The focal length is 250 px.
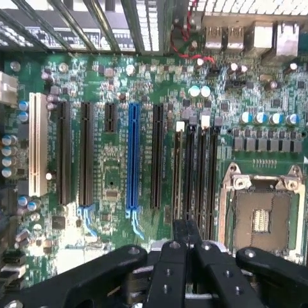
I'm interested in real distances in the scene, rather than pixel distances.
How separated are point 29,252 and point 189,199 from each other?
0.495ft

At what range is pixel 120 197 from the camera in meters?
0.224

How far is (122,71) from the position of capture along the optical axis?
219 mm

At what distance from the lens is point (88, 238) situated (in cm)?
22.6

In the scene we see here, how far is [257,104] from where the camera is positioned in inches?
8.55

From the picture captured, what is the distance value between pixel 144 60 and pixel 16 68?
109mm

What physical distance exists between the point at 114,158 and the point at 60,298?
0.153 metres

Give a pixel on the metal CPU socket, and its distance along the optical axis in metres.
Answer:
(261, 215), 0.220 metres

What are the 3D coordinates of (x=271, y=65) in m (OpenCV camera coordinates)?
(0.102, -0.077, 0.215)

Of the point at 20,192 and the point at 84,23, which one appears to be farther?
the point at 20,192

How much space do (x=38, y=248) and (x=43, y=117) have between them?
0.381 ft

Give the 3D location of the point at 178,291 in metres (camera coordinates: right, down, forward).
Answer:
(0.007, 0.042, 0.076)

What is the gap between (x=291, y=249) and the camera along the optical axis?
222 millimetres

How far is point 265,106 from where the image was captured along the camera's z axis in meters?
0.217

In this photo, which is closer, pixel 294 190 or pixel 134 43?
pixel 134 43

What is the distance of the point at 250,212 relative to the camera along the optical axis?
220 millimetres

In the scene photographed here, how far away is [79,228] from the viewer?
8.90 inches
